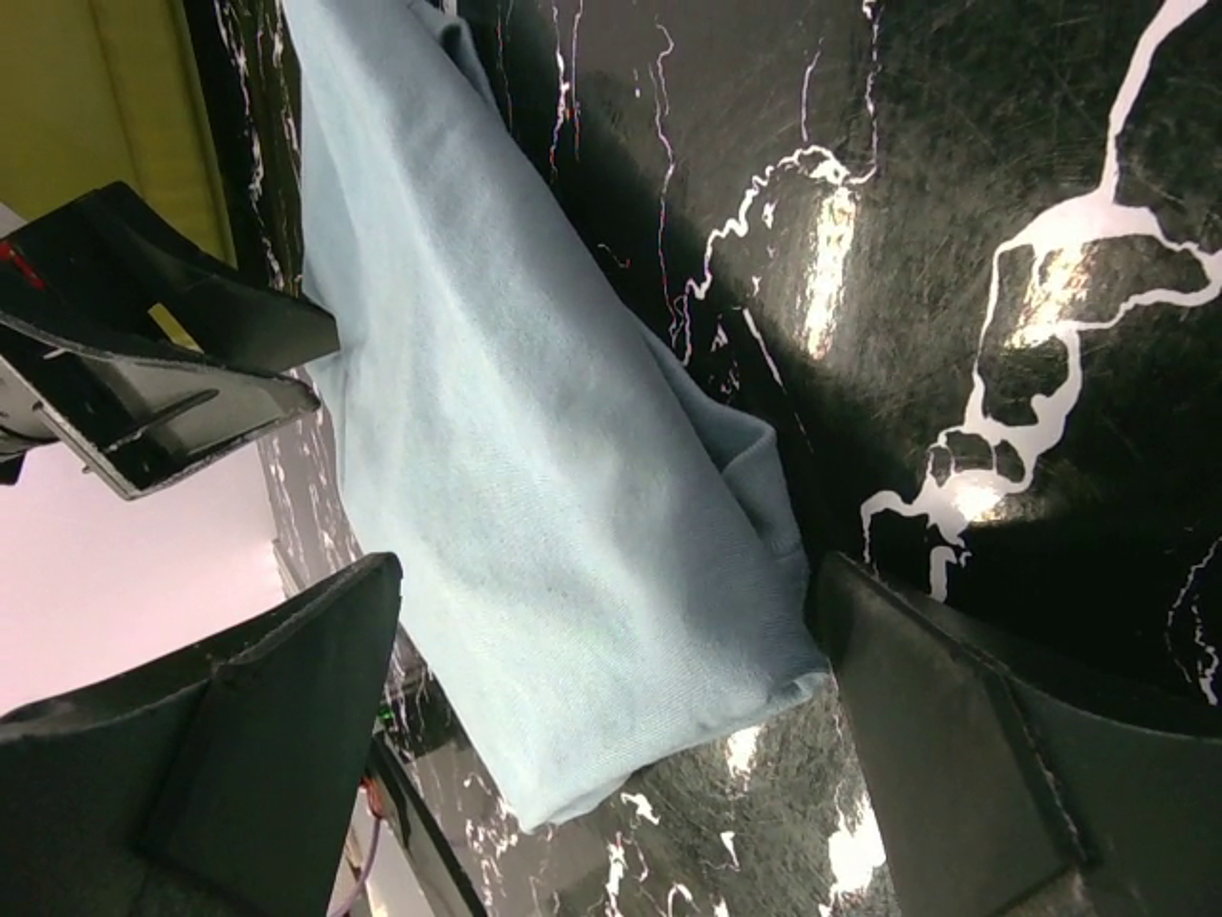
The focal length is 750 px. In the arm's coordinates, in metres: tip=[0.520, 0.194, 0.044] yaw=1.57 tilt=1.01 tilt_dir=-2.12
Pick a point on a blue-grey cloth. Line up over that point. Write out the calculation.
Blue-grey cloth: at (587, 520)
Spot straight below the gripper: (639, 552)
Offset right in the picture ~ -0.019 m
Offset up in the picture ~ 0.000 m
Picture right, in the arm's axes = (cos(yaw), sin(yaw)) = (cos(1.57), sin(1.57)) = (0.001, 1.000)
Picture up, in the arm's axes = (-sin(yaw), cos(yaw)) = (-1.000, 0.001)
Move = offset right * picture right + offset up * picture up = -0.019 * (0.001, 1.000) + 0.000 * (-1.000, 0.001) = (0.000, -0.019) m
New position = tip + move = (0.520, 0.194) + (0.000, -0.019) = (0.520, 0.175) m
Distance to move = sqrt(0.000**2 + (-0.019)**2) = 0.019 m
Lined up before moving (within 0.02 m)? 0.019 < 0.02, so yes
